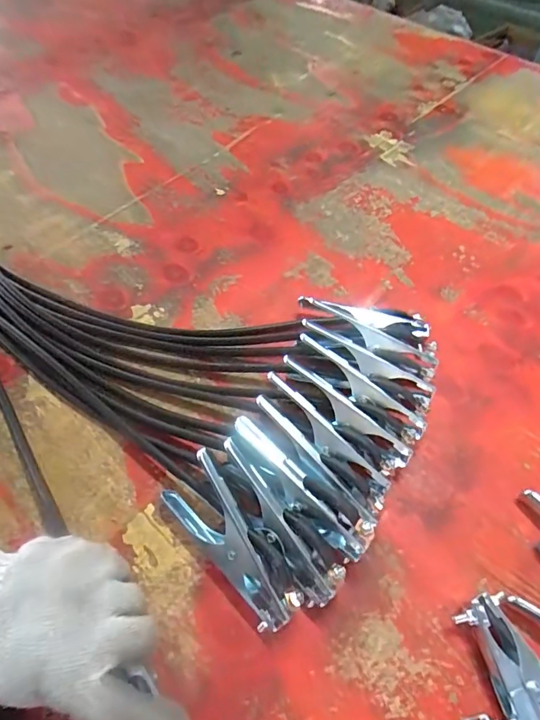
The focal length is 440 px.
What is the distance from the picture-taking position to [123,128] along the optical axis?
2.347 feet

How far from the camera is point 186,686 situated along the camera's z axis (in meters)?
0.310

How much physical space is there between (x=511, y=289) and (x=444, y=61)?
1.906 feet

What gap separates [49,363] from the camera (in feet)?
1.498

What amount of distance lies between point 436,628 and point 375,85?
0.836 meters

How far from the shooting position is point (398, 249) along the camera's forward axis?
1.814 ft

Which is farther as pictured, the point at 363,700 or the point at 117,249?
the point at 117,249

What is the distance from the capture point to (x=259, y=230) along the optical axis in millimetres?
570

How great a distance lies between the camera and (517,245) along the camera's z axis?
0.549 metres

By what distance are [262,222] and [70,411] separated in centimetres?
33.0

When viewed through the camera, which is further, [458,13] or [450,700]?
[458,13]

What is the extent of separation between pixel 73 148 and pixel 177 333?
1.410 feet

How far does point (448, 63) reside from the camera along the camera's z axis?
83.0 centimetres

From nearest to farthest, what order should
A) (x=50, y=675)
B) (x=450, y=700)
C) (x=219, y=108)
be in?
(x=50, y=675), (x=450, y=700), (x=219, y=108)

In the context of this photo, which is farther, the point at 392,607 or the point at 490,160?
the point at 490,160

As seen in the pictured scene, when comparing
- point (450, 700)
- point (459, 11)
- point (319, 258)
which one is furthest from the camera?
point (459, 11)

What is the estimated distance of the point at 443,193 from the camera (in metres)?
0.611

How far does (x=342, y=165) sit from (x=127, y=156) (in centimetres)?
32.6

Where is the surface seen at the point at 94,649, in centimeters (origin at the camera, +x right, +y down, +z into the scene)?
(-10.1, 16.7, 25.4)

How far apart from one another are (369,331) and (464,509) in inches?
7.16

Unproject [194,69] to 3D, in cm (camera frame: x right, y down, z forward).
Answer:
(-12.9, -49.4, 75.0)

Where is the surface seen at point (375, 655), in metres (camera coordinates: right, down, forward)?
(0.076, 0.213, 0.318)

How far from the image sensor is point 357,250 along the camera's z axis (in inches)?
21.85
